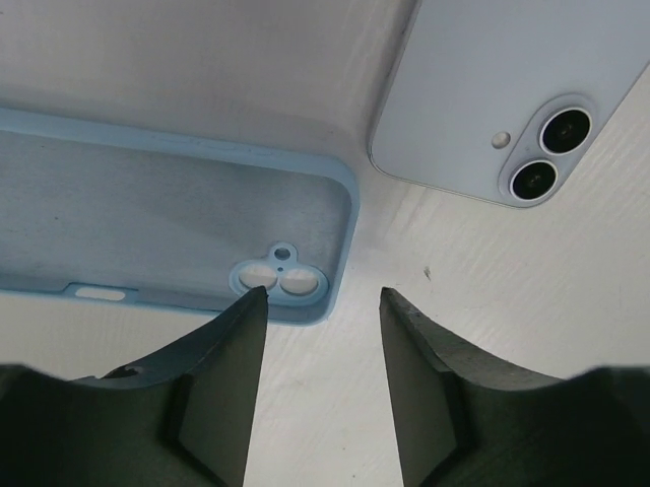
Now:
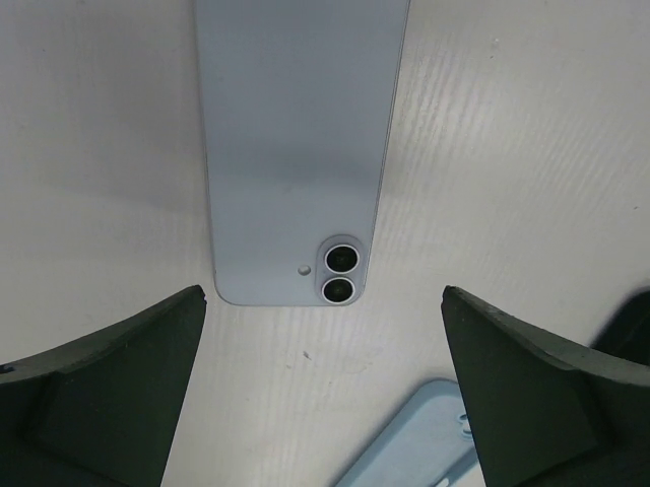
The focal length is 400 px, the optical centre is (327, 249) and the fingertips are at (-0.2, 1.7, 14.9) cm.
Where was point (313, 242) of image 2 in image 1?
[534, 98]
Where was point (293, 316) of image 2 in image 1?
[439, 211]
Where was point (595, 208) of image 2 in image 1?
out of view
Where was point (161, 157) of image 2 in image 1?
out of view
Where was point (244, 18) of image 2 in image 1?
out of view
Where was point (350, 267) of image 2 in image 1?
[572, 146]
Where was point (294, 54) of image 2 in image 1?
out of view
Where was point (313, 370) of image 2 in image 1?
[425, 295]
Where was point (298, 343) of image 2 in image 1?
[425, 253]
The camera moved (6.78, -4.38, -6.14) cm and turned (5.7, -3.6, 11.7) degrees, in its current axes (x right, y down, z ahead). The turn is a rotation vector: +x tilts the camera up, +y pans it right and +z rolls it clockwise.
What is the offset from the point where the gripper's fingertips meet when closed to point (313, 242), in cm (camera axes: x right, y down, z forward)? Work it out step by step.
Match in image 1: (534, 98)
Lens distortion: small
With the camera's turn undone = (534, 98) rotated by (-5.7, 3.6, -11.7) degrees = (527, 97)
Parallax in x = 527 - 313 = 214 px
Pixels from centre = 527 - 327 = 200 px
Depth = (focal length × move right - pixels from centre × move ahead) / parallax = (400 × 6.78 - 200 × (-6.14)) / 214 = (2712 - (-1228)) / 214 = 3940 / 214 = 18.4 cm
Right of the camera = (x - centre x) × depth / focal length = (313 - 327) × 18.4 / 400 = -0.6 cm
Down from the camera = (y - centre y) × depth / focal length = (242 - 249) × 18.4 / 400 = -0.3 cm
Offset = (right, down, depth) - fingertips = (-0.6, -0.3, 18.4) - (-0.2, 1.7, 14.9) = (-0.4, -2.0, 3.5) cm
Between the fingers? no
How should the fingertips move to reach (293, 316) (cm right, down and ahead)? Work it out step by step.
Match in image 1: (439, 211)
Lens distortion: small
With the camera's turn undone = (439, 211) rotated by (-5.7, 3.6, -11.7) degrees = (459, 226)
Parallax in x = 459 - 293 = 166 px
Pixels from centre = 459 - 327 = 132 px
Depth = (focal length × move right - pixels from centre × move ahead) / parallax = (400 × 6.78 - 132 × (-6.14)) / 166 = (2712 - (-810.48)) / 166 = 3522.48 / 166 = 21.2 cm
Right of the camera = (x - centre x) × depth / focal length = (293 - 327) × 21.2 / 400 = -1.8 cm
Down from the camera = (y - centre y) × depth / focal length = (316 - 249) × 21.2 / 400 = 3.6 cm
Offset = (right, down, depth) - fingertips = (-1.8, 3.6, 21.2) - (-0.2, 1.7, 14.9) = (-1.6, 1.9, 6.3) cm
Between the fingers? no
